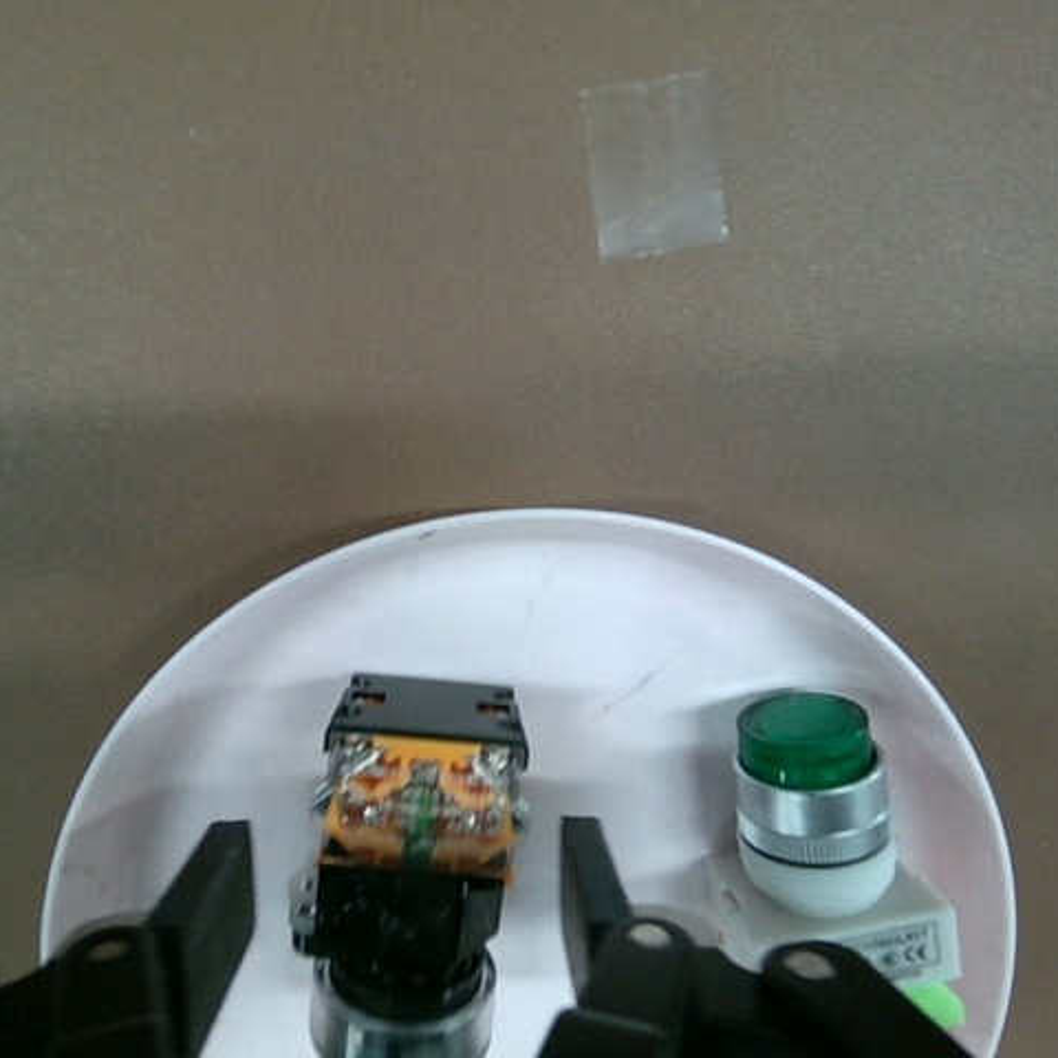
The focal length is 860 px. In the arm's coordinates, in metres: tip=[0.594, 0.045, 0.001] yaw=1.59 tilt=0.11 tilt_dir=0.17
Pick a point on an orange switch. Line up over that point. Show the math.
Orange switch: at (422, 827)
Spot straight below the gripper: (407, 861)
Offset right in the picture ≈ 0.004 m
Offset up in the picture ≈ 0.018 m
Picture right, in the arm's axes = (cos(yaw), sin(yaw)) = (cos(1.59), sin(1.59)) = (-0.019, 1.000)
Picture up, in the arm's axes = (-sin(yaw), cos(yaw)) = (-1.000, -0.019)
Move = offset right × picture right + offset up × picture up = 0.004 × (-0.019, 1.000) + 0.018 × (-1.000, -0.019) = (-0.018, 0.004) m
Goal = tip + move = (0.594, 0.045) + (-0.018, 0.004) = (0.576, 0.049) m
Length of the move = √((-0.018)² + 0.004²) = 0.018 m
Already lined up (within 0.02 m)? 0.018 < 0.02, so yes
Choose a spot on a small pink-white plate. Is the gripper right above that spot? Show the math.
Small pink-white plate: at (607, 607)
Spot straight below the gripper: (407, 861)
Offset right in the picture ≈ 0.039 m
Offset up in the picture ≈ 0.048 m
Picture right, in the arm's axes = (cos(yaw), sin(yaw)) = (cos(1.59), sin(1.59)) = (-0.019, 1.000)
Picture up, in the arm's axes = (-sin(yaw), cos(yaw)) = (-1.000, -0.019)
Move = offset right × picture right + offset up × picture up = 0.039 × (-0.019, 1.000) + 0.048 × (-1.000, -0.019) = (-0.049, 0.038) m
Goal = tip + move = (0.594, 0.045) + (-0.049, 0.038) = (0.545, 0.083) m
Length of the move = √((-0.049)² + 0.038²) = 0.062 m
Lined up (within 0.02 m)? 0.062 ≥ 0.02, so no
